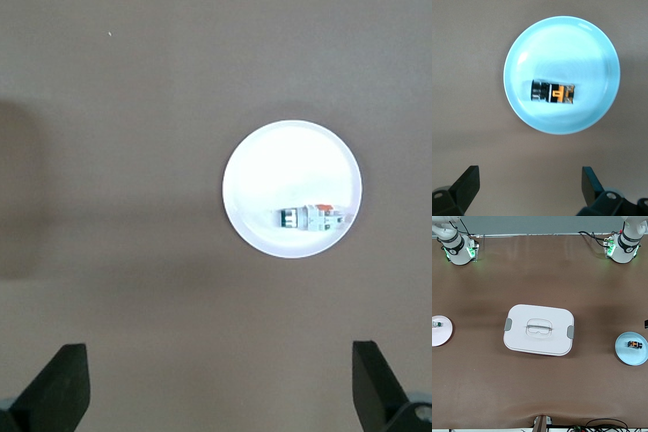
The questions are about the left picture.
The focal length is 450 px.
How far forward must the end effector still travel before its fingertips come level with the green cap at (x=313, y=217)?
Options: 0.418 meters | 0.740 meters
0.418 meters
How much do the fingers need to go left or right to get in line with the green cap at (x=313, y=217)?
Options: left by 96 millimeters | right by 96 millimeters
right by 96 millimeters
